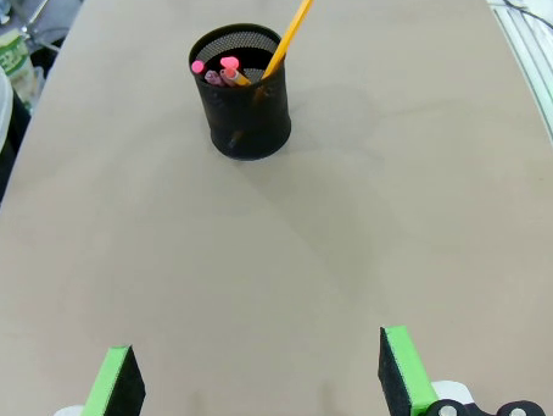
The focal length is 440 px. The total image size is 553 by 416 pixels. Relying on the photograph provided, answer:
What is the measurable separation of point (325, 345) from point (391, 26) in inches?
15.40

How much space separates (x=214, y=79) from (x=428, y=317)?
10.50 inches

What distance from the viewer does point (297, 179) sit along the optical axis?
41.1 centimetres

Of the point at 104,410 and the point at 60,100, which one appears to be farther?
the point at 60,100

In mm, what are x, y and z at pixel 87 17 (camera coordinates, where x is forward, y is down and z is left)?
(578, -287, 279)

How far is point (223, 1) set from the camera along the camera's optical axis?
1.828 feet

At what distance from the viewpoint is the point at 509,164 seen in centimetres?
40.2

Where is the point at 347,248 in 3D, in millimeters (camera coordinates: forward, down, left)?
(374, 34, -61)

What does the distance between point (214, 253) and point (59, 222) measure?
0.169 m

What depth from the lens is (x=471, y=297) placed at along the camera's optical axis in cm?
34.4

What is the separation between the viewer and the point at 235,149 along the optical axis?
16.23 inches

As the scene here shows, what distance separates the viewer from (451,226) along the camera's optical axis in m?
0.376

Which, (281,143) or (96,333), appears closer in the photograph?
(96,333)

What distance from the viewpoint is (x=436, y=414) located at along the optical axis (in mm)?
90

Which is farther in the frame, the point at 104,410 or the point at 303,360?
the point at 303,360

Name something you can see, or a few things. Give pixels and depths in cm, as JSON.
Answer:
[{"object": "pinkish-red pen", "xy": [224, 70], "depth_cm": 33.9}, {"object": "yellow pencil", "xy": [290, 29], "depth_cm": 33.6}]

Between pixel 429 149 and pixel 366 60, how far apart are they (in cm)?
13.6

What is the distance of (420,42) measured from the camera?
0.492 meters
